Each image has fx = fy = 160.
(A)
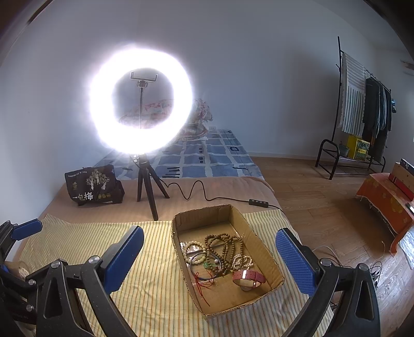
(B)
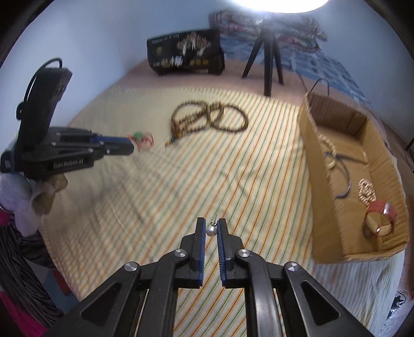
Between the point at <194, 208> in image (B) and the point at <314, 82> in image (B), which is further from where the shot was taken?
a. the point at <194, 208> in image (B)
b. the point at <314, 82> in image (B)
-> b.
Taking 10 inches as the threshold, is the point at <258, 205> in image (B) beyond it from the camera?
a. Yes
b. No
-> b.
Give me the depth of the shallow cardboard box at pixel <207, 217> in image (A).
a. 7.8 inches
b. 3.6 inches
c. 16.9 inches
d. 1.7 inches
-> c.
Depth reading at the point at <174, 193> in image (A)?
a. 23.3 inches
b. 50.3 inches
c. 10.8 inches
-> a.
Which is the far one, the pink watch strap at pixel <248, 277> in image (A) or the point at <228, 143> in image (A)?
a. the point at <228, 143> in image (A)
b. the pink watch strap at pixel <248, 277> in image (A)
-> a.
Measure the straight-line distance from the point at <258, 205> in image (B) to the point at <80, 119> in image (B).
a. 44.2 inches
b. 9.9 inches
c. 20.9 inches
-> c.
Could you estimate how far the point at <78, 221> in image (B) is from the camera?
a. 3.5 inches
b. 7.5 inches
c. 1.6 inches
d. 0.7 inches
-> b.
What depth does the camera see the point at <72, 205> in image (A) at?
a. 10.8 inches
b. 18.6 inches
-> b.
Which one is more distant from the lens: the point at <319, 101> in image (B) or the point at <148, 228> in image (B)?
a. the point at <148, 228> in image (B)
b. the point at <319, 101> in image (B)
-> b.
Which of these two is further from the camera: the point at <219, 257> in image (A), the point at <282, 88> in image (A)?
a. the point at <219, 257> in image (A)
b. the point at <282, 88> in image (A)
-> b.
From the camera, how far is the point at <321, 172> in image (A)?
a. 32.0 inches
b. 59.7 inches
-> b.
